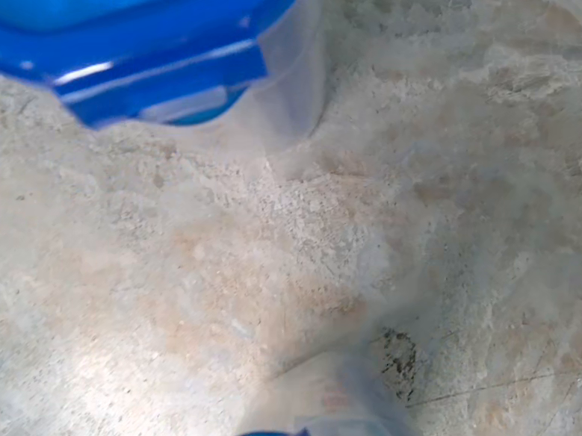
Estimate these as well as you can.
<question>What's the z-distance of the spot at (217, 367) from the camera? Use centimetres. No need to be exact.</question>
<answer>23 centimetres</answer>
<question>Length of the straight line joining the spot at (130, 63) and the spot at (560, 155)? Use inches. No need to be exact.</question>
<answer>8 inches</answer>
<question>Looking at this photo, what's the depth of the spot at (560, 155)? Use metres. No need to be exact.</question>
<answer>0.22 metres</answer>
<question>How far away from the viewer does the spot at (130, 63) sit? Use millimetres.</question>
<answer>85 millimetres</answer>
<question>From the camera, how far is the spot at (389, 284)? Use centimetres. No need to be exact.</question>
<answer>22 centimetres</answer>
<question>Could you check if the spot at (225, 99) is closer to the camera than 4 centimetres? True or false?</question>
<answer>false</answer>
